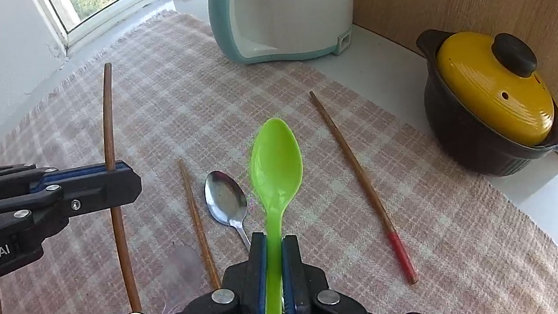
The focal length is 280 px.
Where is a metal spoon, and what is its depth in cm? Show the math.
Pixel: (226, 199)
Endpoints: (218, 221), (245, 194)
Span in the image = √((245 - 218)² + (221 - 194)²) = 38 px
Physical span ≈ 3.4 cm
Distance = focal length × physical span / span in the image = 280 × 3.4 / 38 = 25.1 cm
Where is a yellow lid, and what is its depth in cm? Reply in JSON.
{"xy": [492, 105], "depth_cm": 18.0}
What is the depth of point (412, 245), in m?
0.214
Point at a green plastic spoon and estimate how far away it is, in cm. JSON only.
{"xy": [277, 160], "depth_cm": 12.9}
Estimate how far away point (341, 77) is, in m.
0.331
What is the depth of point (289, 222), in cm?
24.0
